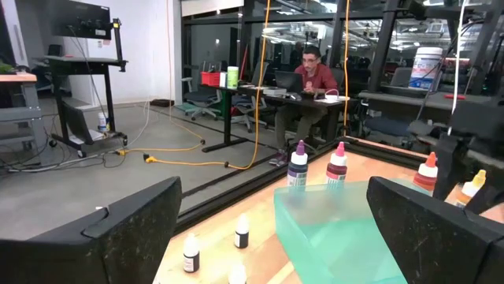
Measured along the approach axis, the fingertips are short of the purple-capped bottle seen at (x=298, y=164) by 0.309 m.
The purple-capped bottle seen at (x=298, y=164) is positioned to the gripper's right.
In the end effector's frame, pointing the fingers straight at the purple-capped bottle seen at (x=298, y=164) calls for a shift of 0.065 m to the right and 0.128 m down.
